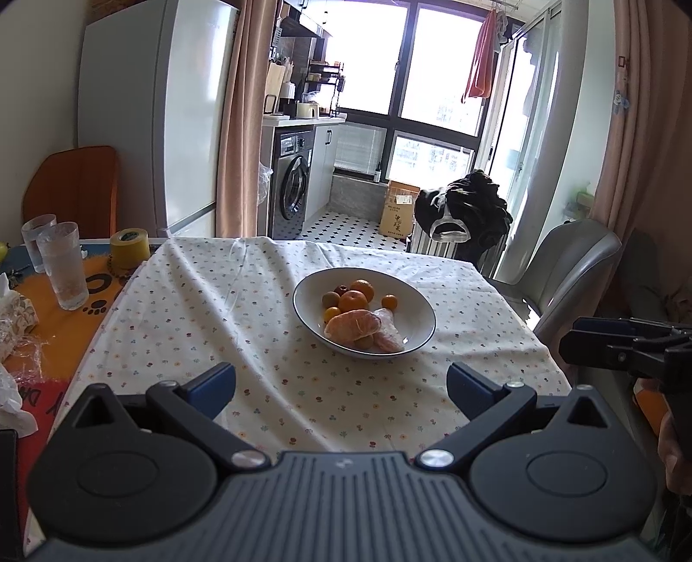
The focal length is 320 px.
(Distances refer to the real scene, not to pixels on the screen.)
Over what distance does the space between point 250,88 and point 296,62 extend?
1.75 m

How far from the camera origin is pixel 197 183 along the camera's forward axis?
1.08 meters

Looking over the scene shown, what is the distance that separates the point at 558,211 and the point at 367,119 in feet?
6.52

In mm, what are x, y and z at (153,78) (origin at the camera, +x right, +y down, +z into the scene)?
(-583, -649, 708)

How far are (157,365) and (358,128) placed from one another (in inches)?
111.73

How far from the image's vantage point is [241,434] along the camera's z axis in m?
0.29

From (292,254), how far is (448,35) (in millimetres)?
2709

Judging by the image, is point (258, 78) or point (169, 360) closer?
point (169, 360)

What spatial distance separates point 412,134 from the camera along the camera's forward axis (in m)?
2.58

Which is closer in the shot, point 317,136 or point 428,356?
point 428,356

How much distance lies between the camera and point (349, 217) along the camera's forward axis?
2905mm

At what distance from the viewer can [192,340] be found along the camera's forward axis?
37.9 cm

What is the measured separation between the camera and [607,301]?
111.8cm

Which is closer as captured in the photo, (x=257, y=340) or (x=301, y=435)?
(x=301, y=435)

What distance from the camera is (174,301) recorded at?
17.13 inches

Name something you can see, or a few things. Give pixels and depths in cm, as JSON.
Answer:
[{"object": "yellow tape roll", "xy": [128, 247], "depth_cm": 47.6}, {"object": "grey chair", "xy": [570, 277], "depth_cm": 89.8}, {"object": "floral tablecloth", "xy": [207, 312], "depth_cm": 41.7}, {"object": "white bowl", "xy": [416, 303], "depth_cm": 48.5}]

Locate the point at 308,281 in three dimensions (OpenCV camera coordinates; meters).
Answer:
(-0.051, -0.011, 0.479)

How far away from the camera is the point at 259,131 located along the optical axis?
1.25 meters
